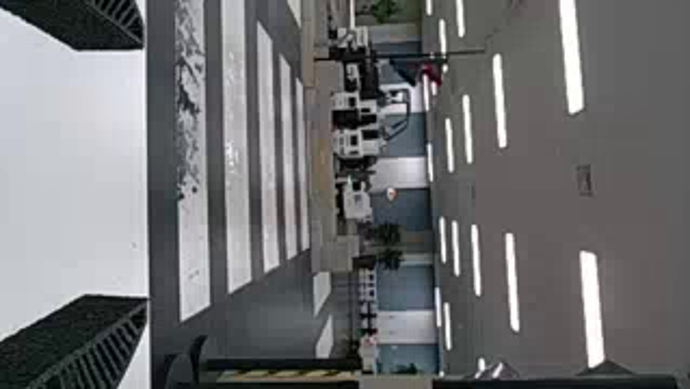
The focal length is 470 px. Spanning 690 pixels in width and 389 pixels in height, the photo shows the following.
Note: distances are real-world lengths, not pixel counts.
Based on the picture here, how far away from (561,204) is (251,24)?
127.65 inches

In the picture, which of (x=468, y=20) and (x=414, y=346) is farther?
(x=414, y=346)

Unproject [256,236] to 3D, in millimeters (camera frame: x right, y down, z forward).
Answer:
(-726, 340, 3813)

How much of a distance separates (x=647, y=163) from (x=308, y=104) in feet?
14.951

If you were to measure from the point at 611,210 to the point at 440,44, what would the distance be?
27.891ft

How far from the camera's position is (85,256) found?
45.3 centimetres

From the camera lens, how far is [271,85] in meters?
4.508

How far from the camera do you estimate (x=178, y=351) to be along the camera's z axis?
91.75 inches

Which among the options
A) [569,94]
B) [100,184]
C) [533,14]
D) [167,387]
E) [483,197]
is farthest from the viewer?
[483,197]

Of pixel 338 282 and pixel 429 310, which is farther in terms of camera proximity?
pixel 429 310

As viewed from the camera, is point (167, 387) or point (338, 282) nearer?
point (167, 387)

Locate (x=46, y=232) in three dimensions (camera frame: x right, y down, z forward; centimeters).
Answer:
(-26.5, 3.4, 40.3)

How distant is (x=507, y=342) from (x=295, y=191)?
3.684m

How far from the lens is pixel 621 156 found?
10.917 feet

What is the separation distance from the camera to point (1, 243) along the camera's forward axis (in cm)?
36.2

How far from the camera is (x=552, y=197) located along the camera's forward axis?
4.690 meters

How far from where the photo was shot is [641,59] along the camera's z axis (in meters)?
3.007

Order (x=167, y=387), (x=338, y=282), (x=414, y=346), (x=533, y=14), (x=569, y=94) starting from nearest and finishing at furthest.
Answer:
(x=167, y=387), (x=569, y=94), (x=533, y=14), (x=338, y=282), (x=414, y=346)

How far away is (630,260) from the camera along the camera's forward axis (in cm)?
329.2

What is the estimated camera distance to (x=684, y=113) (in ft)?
8.669

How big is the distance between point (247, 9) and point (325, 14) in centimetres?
470.2

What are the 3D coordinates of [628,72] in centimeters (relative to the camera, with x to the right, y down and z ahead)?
(187.5, -81.5, 316.8)

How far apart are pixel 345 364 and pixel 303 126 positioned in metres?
4.333
